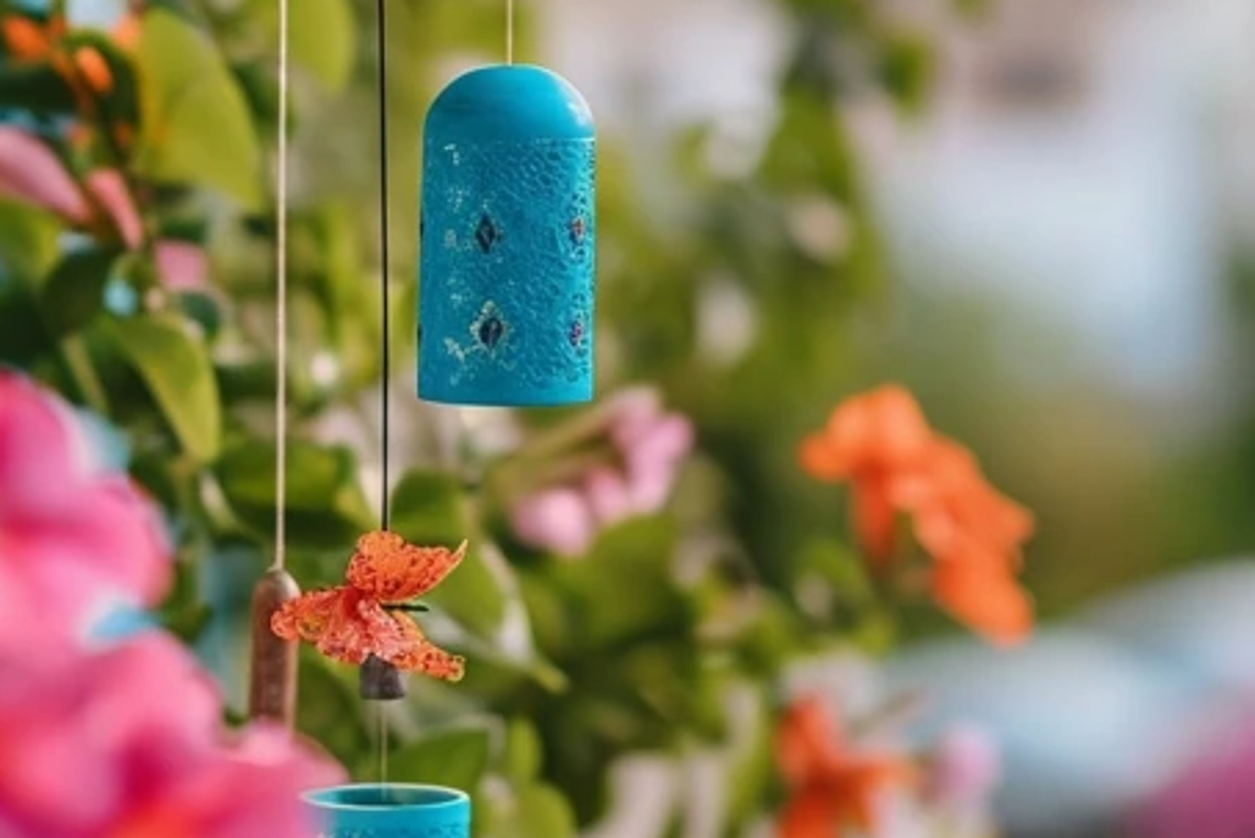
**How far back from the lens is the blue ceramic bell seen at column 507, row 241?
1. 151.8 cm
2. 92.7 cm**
2

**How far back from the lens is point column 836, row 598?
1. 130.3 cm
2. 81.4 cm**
1

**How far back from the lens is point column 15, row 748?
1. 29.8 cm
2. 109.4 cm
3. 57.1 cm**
3

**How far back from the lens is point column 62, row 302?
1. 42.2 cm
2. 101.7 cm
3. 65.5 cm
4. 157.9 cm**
2

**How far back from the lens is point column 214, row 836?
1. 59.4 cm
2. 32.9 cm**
1

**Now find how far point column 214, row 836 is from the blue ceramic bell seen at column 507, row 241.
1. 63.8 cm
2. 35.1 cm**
2

